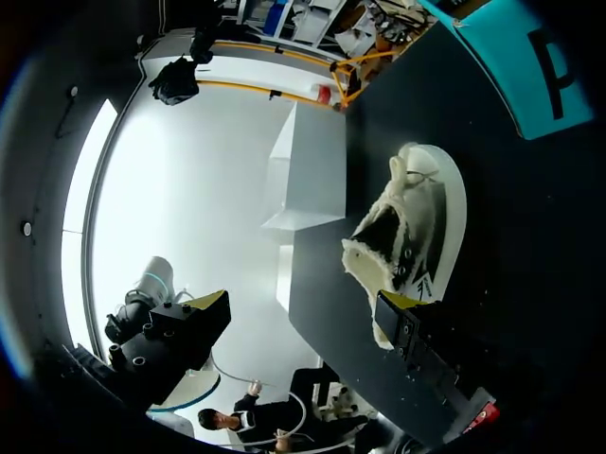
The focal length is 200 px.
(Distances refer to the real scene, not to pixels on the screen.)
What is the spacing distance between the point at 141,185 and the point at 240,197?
0.918 m

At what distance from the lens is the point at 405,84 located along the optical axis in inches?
10.35

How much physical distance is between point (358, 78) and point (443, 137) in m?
2.041

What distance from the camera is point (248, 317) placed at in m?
1.483

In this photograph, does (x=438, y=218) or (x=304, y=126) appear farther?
(x=304, y=126)

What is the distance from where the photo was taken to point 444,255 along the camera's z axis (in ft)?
0.563

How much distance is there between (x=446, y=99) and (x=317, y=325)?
0.576 meters

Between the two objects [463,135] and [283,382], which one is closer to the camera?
[463,135]

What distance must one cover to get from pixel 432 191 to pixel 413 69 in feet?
0.863

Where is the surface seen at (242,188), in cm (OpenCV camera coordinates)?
(-48.9, -28.6, 152.2)

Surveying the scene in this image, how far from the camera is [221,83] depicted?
3.478 feet

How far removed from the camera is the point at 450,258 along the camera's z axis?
0.174 metres

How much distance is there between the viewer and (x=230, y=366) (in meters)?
1.402

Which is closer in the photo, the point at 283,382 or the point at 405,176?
the point at 405,176

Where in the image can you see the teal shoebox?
(530, 71)

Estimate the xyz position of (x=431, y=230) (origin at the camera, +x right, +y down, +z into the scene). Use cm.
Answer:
(12.8, 0.6, 17.3)

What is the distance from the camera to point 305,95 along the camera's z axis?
6.485 ft

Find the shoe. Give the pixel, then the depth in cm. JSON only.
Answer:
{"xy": [409, 222], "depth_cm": 17.3}

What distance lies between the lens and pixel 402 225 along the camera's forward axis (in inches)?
6.77
